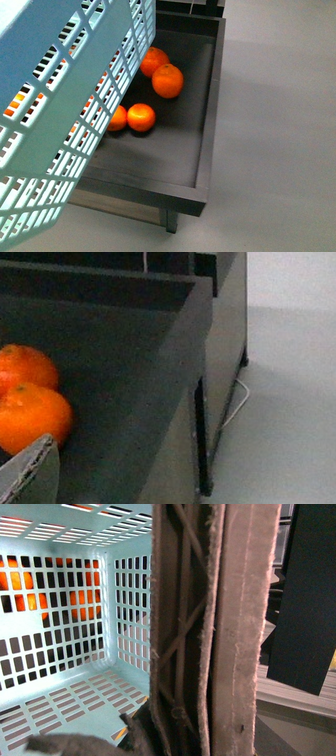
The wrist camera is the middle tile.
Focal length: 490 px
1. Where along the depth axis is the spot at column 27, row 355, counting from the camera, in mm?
740 mm
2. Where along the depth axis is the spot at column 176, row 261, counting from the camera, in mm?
929 mm
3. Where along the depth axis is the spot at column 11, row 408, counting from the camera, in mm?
655 mm
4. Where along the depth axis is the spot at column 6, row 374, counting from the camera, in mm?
720 mm
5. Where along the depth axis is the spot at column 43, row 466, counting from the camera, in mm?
94 mm
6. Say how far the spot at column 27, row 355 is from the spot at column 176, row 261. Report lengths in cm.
34.7 cm
